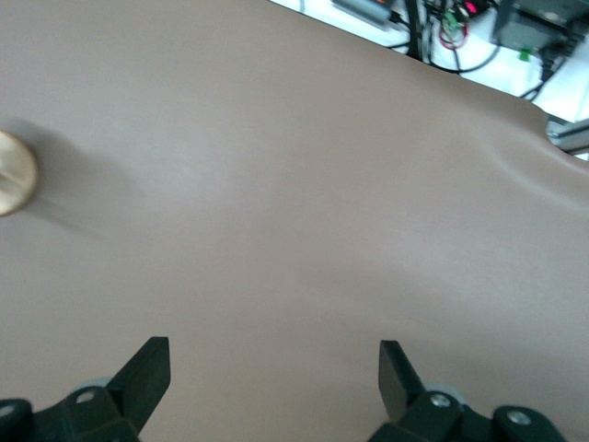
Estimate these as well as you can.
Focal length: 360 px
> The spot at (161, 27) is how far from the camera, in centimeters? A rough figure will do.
The depth is 54 cm.
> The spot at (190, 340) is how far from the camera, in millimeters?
556 mm, roughly.
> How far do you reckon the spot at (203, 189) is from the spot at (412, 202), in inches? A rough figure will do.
Estimated: 13 in.
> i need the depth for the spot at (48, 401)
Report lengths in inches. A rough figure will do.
The spot at (48, 401) sits about 22 in away.
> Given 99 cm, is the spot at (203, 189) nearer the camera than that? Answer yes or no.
Yes
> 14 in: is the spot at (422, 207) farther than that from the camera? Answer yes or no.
Yes
